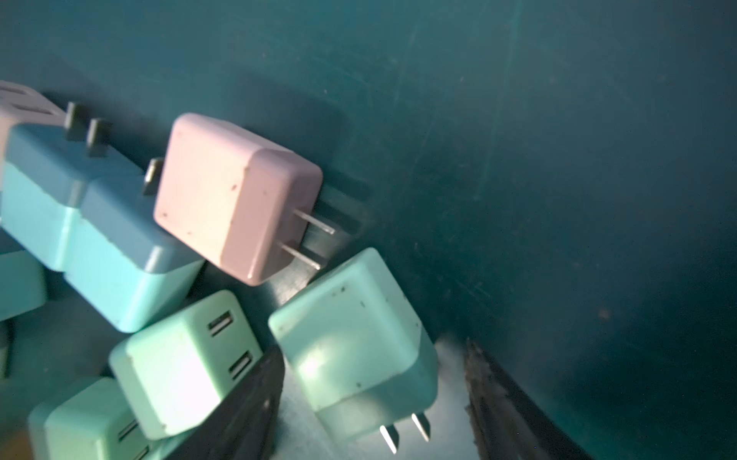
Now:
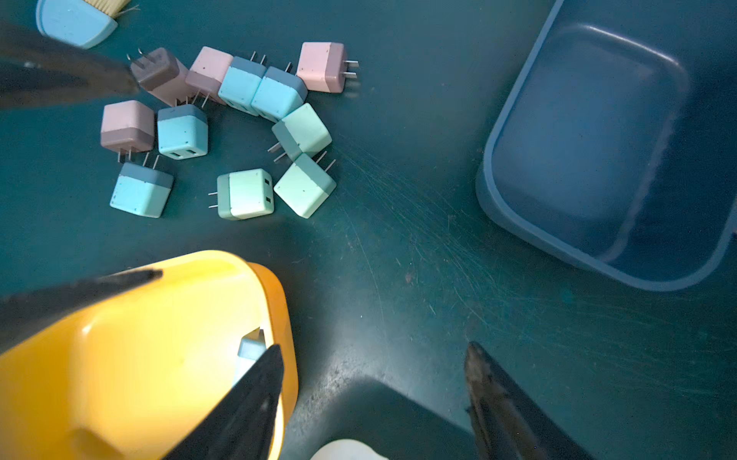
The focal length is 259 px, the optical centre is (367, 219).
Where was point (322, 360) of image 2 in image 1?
out of view
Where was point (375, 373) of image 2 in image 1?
out of view
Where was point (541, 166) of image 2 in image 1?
out of view
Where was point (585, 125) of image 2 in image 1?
out of view
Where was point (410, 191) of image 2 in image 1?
out of view
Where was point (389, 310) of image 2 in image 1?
out of view
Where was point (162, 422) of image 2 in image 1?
out of view
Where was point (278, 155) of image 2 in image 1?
hidden
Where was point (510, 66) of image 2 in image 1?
out of view
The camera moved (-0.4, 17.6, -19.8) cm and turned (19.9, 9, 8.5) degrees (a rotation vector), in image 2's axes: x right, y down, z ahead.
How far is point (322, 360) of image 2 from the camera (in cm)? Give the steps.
Same point in image 1: out of view, so can't triangulate
Depth ≈ 24.3 cm
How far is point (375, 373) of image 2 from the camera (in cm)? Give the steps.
Same point in image 1: out of view, so can't triangulate
Depth ≈ 23.7 cm
